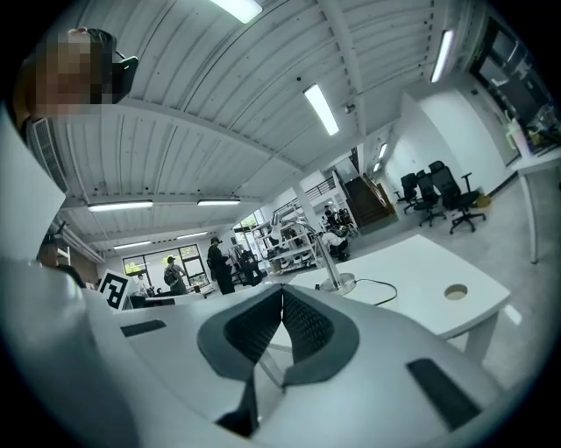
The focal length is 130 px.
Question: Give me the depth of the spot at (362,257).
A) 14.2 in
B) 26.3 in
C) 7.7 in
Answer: B) 26.3 in

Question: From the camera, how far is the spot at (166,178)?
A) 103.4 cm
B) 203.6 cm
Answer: B) 203.6 cm

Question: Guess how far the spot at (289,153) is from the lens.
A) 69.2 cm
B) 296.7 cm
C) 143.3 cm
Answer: B) 296.7 cm

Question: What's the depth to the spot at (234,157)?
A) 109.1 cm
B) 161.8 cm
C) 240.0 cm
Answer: C) 240.0 cm

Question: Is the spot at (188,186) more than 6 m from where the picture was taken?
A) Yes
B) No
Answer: B) No

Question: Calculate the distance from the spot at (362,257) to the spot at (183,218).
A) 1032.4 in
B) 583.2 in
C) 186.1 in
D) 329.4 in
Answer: C) 186.1 in

